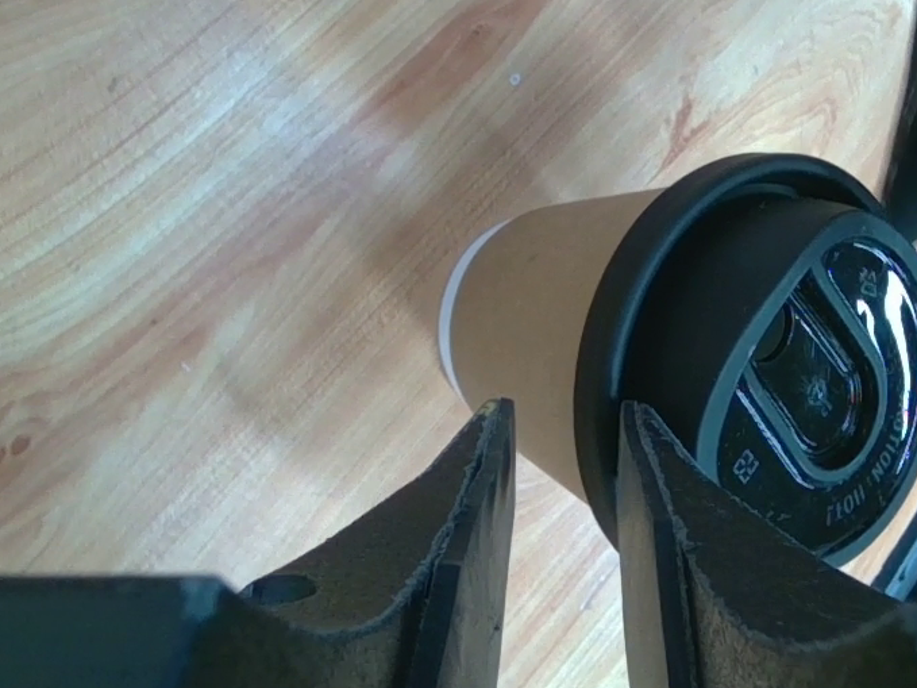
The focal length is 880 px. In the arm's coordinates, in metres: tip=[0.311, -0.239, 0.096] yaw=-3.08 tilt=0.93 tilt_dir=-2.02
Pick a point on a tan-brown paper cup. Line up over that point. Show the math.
Tan-brown paper cup: pixel (526, 276)
Spot straight below the gripper: (379, 361)
Error right in the picture ≈ 0.015 m
Error up in the picture ≈ 0.023 m
Picture right, in the arm's axes = (cos(yaw), sin(yaw)) = (cos(-3.08), sin(-3.08)) = (-0.998, -0.062)
Picture up, in the arm's axes = (-sin(yaw), cos(yaw)) = (0.062, -0.998)
Move = error right × picture right + error up × picture up = 0.015 × (-0.998, -0.062) + 0.023 × (0.062, -0.998) = (-0.014, -0.024) m
Target = tip + move = (0.311, -0.239) + (-0.014, -0.024) = (0.297, -0.263) m
Length of the move = √((-0.014)² + (-0.024)²) = 0.028 m
Lined up to begin with (within 0.02 m)? 0.028 ≥ 0.02, so no
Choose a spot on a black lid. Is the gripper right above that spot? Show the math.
Black lid: pixel (759, 330)
Spot straight below the gripper: (379, 361)
Error right in the picture ≈ 0.025 m
Error up in the picture ≈ 0.017 m
Picture right, in the arm's axes = (cos(yaw), sin(yaw)) = (cos(-3.08), sin(-3.08)) = (-0.998, -0.062)
Picture up, in the arm's axes = (-sin(yaw), cos(yaw)) = (0.062, -0.998)
Move = error right × picture right + error up × picture up = 0.025 × (-0.998, -0.062) + 0.017 × (0.062, -0.998) = (-0.024, -0.019) m
Target = tip + move = (0.311, -0.239) + (-0.024, -0.019) = (0.287, -0.258) m
Length of the move = √((-0.024)² + (-0.019)²) = 0.031 m
Lined up (within 0.02 m)? 0.031 ≥ 0.02, so no
